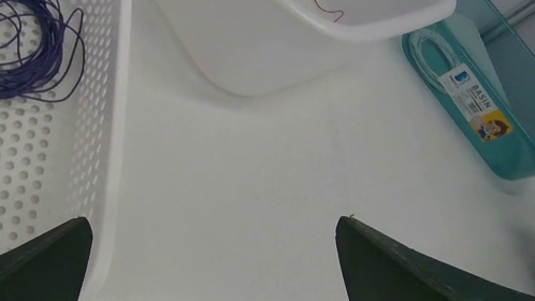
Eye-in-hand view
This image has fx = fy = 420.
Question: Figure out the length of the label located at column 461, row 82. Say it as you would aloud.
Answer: Twelve centimetres

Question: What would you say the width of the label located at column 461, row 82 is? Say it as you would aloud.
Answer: Four centimetres

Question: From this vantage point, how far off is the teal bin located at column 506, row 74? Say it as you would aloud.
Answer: Seventy-nine centimetres

